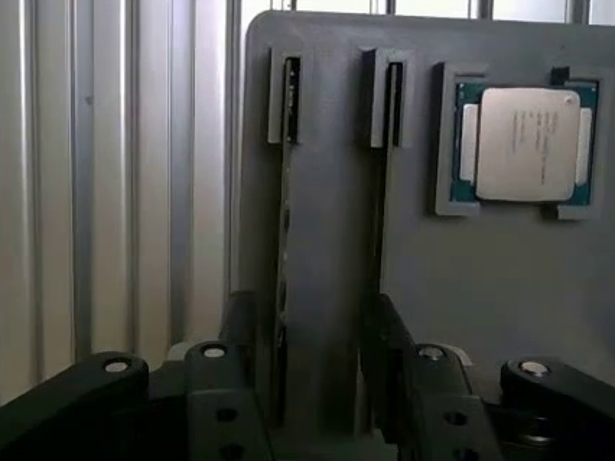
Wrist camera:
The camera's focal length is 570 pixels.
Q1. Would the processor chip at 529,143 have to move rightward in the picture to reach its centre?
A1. no

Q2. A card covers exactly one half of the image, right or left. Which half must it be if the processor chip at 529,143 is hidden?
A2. right

